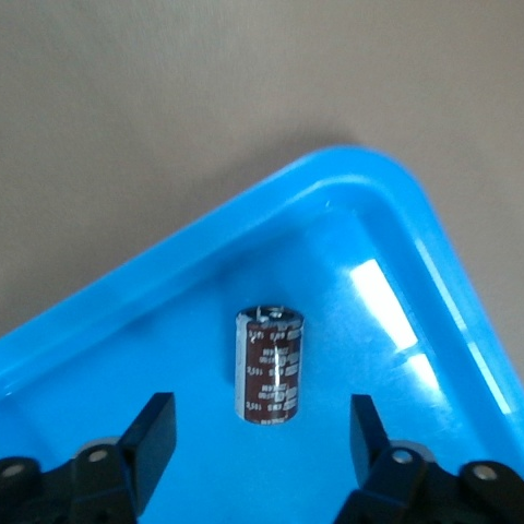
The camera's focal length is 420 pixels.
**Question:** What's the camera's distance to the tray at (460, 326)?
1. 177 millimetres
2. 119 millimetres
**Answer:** 1

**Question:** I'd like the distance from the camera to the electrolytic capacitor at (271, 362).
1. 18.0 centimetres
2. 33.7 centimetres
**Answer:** 1

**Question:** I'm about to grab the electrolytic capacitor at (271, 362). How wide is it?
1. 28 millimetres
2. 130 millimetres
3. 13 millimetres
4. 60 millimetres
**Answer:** 1

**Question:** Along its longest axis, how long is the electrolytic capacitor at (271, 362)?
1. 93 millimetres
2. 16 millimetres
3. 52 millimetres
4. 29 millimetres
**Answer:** 3

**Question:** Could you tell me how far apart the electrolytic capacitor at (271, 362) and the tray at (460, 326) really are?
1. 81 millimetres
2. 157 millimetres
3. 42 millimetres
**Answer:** 1

